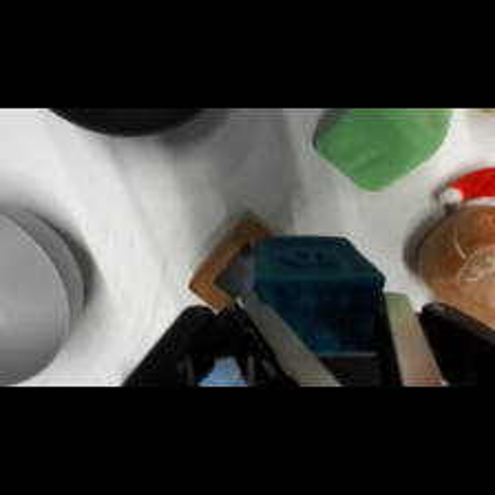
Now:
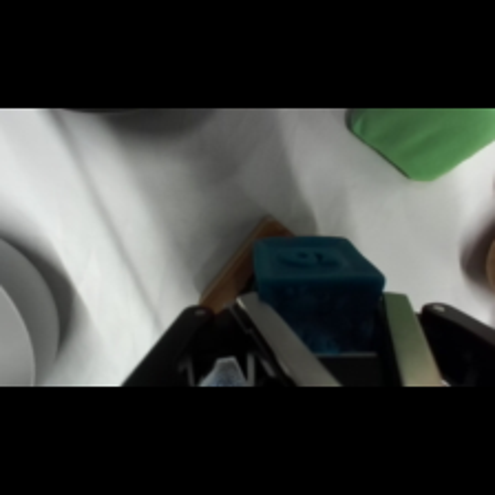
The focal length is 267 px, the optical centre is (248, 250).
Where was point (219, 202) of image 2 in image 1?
[211, 199]
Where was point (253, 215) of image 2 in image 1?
[237, 211]
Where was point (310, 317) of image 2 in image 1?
moved
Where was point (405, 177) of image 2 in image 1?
[358, 187]
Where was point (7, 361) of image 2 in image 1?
[41, 317]
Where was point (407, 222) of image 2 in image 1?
[360, 222]
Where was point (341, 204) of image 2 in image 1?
[308, 205]
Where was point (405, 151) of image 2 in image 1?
[355, 167]
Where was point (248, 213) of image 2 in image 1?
[234, 209]
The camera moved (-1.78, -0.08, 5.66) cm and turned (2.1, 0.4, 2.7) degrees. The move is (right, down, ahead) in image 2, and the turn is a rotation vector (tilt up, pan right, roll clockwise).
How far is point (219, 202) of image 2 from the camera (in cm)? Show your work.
Same point in image 1: (211, 199)
Lens distortion: small
Without the rotation = (211, 199) rotated by (-2.1, -0.4, -2.7) degrees = (207, 211)
Parallax in x = 207 − 219 = -12 px
Pixels from centre = 207 − 248 = -41 px
Depth = (focal length × move right − pixels from centre × move ahead) / parallax = (267 × (-1.78) − (-41) × 5.66) / (-12) = (-475.26 − (-232.06)) / (-12) = -243.2 / (-12) = 20.3 cm
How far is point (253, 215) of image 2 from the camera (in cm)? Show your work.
Same point in image 1: (237, 211)
Lens distortion: small
Without the rotation = (237, 211) rotated by (-2.1, -0.4, -2.7) degrees = (234, 222)
Parallax in x = 234 − 253 = -19 px
Pixels from centre = 234 − 248 = -14 px
Depth = (focal length × move right − pixels from centre × move ahead) / parallax = (267 × (-1.78) − (-14) × 5.66) / (-19) = (-475.26 − (-79.24)) / (-19) = -396.02 / (-19) = 20.8 cm
